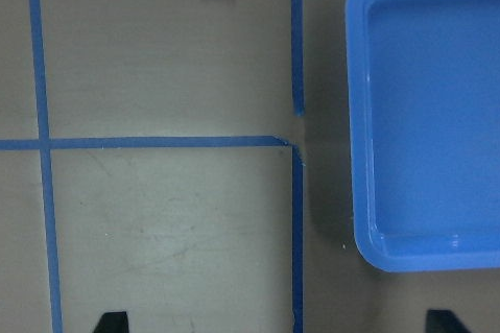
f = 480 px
**Question:** For the gripper to line up with the blue tray at (460,42), what vertical move in the gripper's own frame is needed in cm? Format: JSON Use signs: + is up.
**Answer:** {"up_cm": 12}

**Question:** Say whether the blue tray at (460,42) is left of the gripper. Format: JSON
**Answer:** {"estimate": false}

**Question:** If the end effector travels 40 cm straight along where it's pointed, does it stop short of the blue tray at (460,42)? Format: JSON
**Answer:** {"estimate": false}

